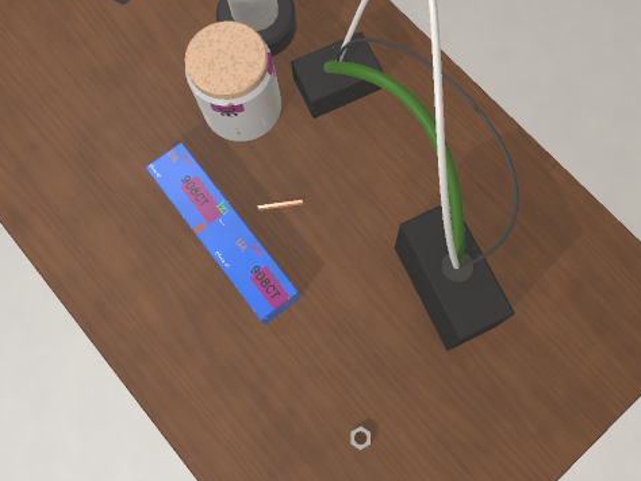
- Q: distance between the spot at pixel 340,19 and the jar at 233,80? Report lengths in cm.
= 21.1
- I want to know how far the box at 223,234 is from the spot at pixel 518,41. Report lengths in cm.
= 115.7
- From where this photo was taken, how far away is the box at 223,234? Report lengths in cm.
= 75.1
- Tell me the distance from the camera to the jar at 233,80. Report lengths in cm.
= 70.3
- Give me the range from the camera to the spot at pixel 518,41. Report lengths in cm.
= 165.2
